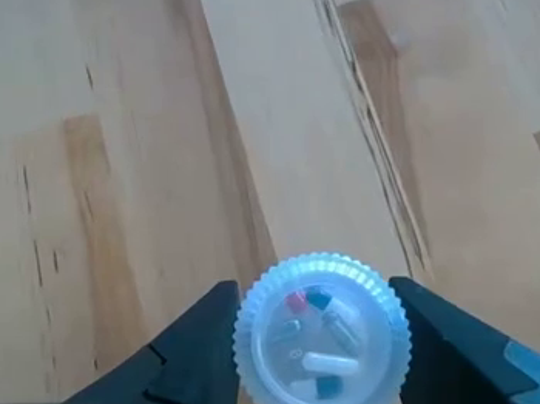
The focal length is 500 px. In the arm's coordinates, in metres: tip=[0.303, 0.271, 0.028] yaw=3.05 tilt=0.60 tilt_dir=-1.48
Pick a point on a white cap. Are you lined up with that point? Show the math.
White cap: at (323, 330)
Spot straight below the gripper: (318, 299)
Gap right in the image ≈ 0.002 m
Gap up in the image ≈ -0.007 m
Image right, in the arm's axes = (cos(yaw), sin(yaw)) = (cos(3.05), sin(3.05)) = (-0.996, 0.091)
Image up, in the arm's axes = (-sin(yaw), cos(yaw)) = (-0.091, -0.996)
Move = gap right × image right + gap up × image up = 0.002 × (-0.996, 0.091) + (-0.007) × (-0.091, -0.996) = (-0.001, 0.007) m
Goal = tip + move = (0.303, 0.271) + (-0.001, 0.007) = (0.302, 0.278) m
Length of the move = √((-0.001)² + 0.007²) = 0.007 m
Lined up (within 0.02 m)? 0.007 < 0.02, so yes
